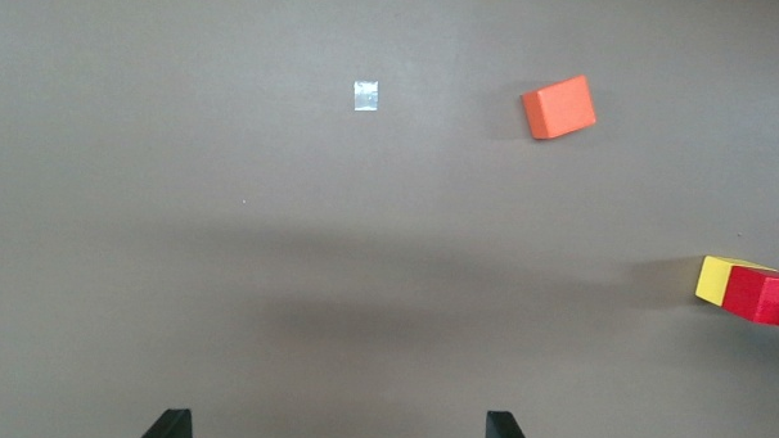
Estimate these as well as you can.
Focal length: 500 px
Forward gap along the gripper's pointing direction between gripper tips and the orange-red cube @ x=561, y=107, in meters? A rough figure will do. about 0.33 meters
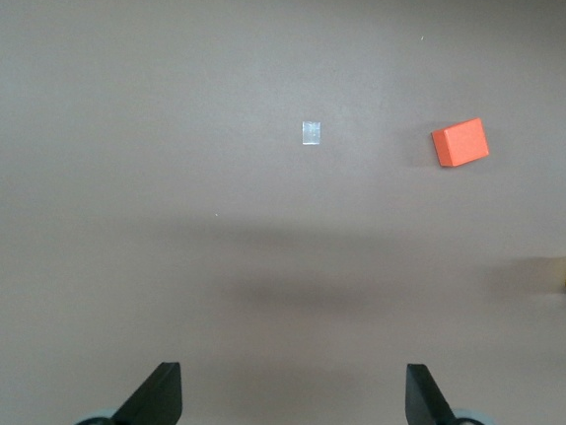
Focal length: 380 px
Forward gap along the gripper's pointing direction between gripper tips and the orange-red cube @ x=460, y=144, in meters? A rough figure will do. about 0.33 meters
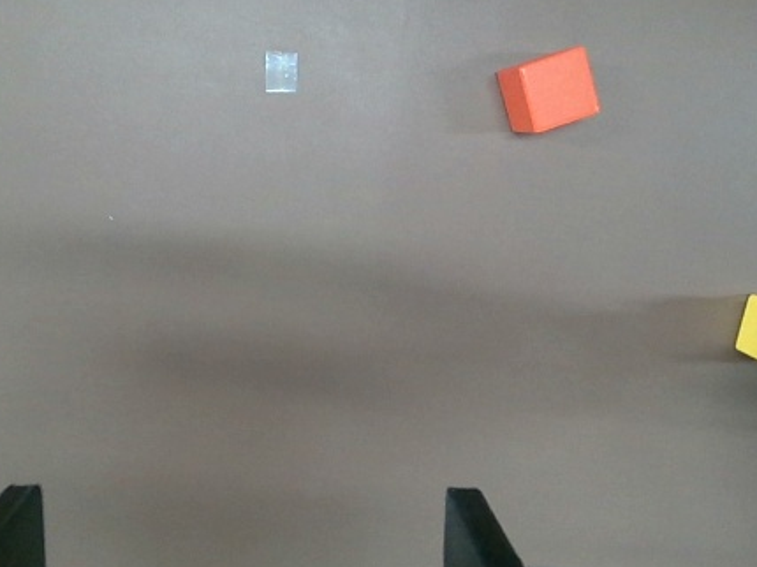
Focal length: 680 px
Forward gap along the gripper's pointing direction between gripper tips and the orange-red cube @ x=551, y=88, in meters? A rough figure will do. about 0.33 meters
